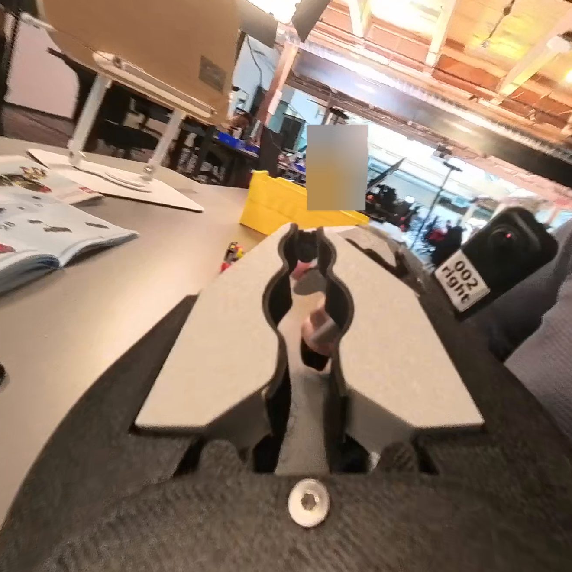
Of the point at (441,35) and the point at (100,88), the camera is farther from the point at (441,35).
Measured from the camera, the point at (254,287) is 10.0 cm away.
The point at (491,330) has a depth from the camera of 37.0 cm.
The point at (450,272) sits 26.4 cm from the camera.
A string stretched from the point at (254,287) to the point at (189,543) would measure 6.0 cm.
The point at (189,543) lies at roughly 5.0 cm from the camera.
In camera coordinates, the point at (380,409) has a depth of 6.7 cm.
